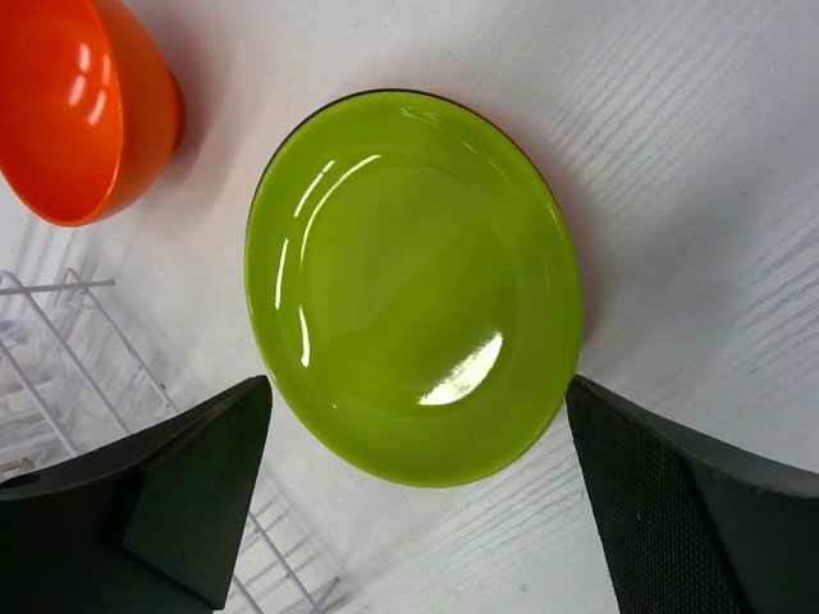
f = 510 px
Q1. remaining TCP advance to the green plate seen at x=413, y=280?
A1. 6.2 cm.

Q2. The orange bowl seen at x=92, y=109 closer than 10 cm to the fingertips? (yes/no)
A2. No.

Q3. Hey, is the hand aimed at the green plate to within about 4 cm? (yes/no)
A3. Yes.

